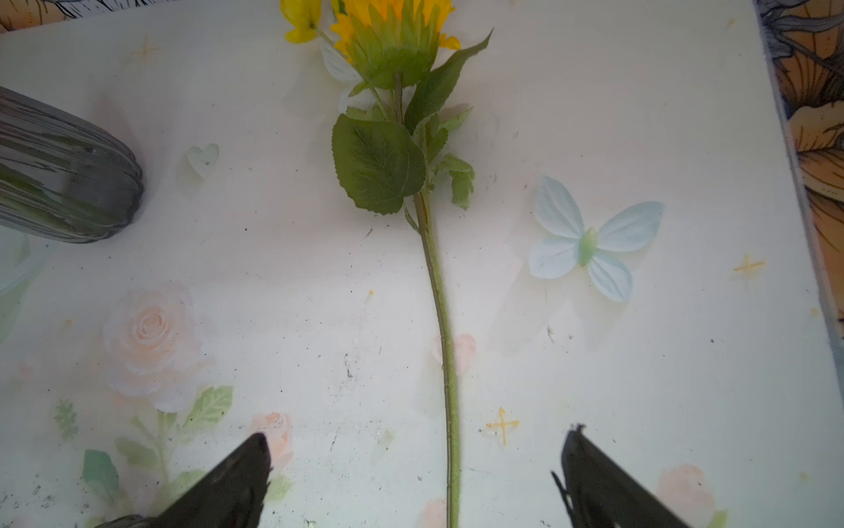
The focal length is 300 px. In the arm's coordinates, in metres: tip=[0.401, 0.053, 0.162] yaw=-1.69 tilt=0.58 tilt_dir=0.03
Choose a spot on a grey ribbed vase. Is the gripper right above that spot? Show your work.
Grey ribbed vase: pixel (67, 173)
Going straight down, the gripper lands at: (433, 361)
Error right in the picture ~ -0.293 m
Error up in the picture ~ 0.140 m
Picture right, in the arm's axes = (cos(yaw), sin(yaw)) = (cos(-1.69), sin(-1.69)) = (-0.119, -0.993)
Picture up, in the arm's axes = (-sin(yaw), cos(yaw)) = (0.993, -0.119)
Move = error right * picture right + error up * picture up = -0.293 * (-0.119, -0.993) + 0.140 * (0.993, -0.119) = (0.174, 0.274) m
New position = tip + move = (0.401, 0.053) + (0.174, 0.274) = (0.575, 0.327) m
Distance to move = sqrt(0.174**2 + 0.274**2) = 0.325 m
Lined up (within 0.02 m)? 0.325 >= 0.02, so no
